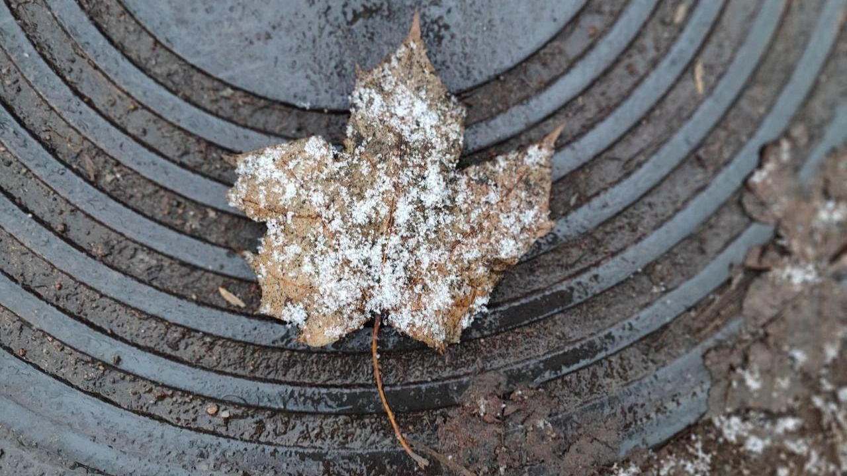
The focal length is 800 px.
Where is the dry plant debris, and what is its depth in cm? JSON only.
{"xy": [392, 213], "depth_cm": 30.5}
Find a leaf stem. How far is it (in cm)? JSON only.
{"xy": [384, 402], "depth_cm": 31.7}
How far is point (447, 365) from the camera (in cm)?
32.1
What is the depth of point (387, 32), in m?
0.319
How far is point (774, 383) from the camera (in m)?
0.322
